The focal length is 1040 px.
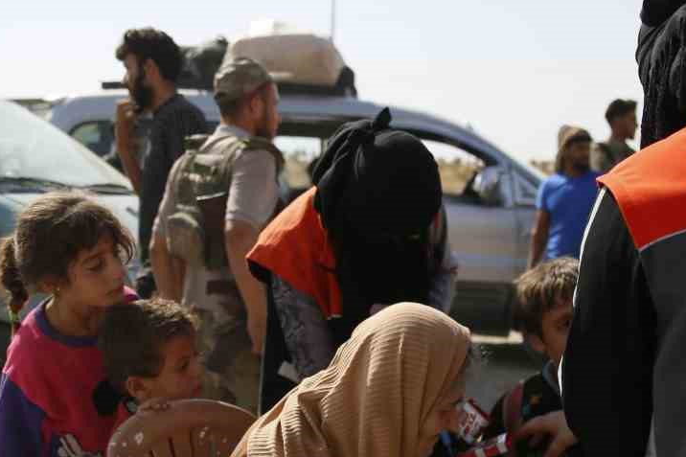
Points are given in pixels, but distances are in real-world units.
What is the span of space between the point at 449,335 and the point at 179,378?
3.04 feet

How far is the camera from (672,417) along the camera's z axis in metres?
1.44

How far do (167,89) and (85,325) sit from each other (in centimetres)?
221

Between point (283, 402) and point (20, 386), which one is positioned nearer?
point (283, 402)

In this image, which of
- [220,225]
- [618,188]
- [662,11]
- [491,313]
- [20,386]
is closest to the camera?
[618,188]

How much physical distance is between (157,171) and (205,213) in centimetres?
71

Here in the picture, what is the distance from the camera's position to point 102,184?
238 inches

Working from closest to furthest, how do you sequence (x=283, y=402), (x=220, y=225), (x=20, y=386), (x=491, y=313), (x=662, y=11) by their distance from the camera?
(x=662, y=11) → (x=283, y=402) → (x=20, y=386) → (x=220, y=225) → (x=491, y=313)

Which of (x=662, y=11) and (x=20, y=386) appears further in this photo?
(x=20, y=386)

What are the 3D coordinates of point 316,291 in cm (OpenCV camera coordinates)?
(-7, 18, 286)

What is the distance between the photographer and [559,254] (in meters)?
6.56

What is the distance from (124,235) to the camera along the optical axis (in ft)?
9.49

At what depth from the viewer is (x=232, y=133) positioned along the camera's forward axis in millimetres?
4072

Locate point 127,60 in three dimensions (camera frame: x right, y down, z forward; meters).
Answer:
(-0.97, -0.75, 4.84)

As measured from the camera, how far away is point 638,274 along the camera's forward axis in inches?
58.5

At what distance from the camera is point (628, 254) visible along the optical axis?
4.90 ft

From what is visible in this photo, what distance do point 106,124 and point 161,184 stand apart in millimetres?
3829

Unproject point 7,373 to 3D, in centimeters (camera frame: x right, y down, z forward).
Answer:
(-85, 37, 269)

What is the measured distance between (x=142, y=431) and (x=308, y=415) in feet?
1.49

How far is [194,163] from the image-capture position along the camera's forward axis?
13.3ft

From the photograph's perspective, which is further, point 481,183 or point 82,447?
point 481,183

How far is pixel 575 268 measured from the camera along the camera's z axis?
2.70 metres

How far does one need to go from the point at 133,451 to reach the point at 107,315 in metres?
0.49
